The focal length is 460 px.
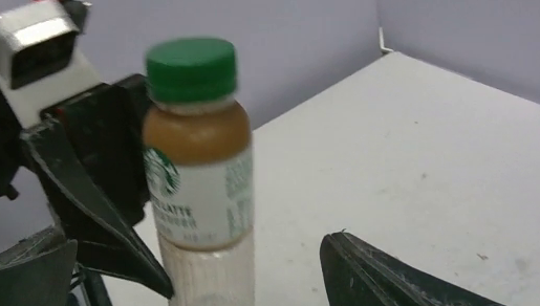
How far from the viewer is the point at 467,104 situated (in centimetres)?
79.2

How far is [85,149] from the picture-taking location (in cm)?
27.2

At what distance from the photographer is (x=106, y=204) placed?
0.814ft

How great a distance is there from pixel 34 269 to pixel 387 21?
0.95 m

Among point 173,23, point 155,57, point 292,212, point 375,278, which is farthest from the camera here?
point 173,23

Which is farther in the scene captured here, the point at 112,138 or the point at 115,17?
the point at 115,17

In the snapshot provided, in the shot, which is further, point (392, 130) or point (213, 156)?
point (392, 130)

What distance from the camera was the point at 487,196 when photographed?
63.5cm

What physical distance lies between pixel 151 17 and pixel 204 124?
0.59m

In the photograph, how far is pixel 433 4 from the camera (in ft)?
2.78

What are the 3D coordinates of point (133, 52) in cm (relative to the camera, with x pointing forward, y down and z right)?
(72.9, -16.3, -22.2)

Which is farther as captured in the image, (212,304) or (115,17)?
(115,17)

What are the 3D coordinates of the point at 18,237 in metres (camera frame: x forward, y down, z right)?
(0.751, 0.150, -0.449)

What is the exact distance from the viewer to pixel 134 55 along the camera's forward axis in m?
0.73

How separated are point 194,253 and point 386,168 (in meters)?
0.54

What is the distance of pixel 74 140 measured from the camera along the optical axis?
10.47 inches

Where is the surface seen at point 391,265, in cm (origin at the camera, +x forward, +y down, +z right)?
(11.2, 2.7, 2.9)

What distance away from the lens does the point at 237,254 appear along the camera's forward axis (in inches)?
8.87

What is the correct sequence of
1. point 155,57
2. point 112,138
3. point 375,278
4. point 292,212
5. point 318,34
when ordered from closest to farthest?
point 375,278
point 155,57
point 112,138
point 292,212
point 318,34

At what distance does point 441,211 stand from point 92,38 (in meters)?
0.56

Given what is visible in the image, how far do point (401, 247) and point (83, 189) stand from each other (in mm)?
454

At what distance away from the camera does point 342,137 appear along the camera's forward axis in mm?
799

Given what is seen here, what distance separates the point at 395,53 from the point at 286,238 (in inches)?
19.93
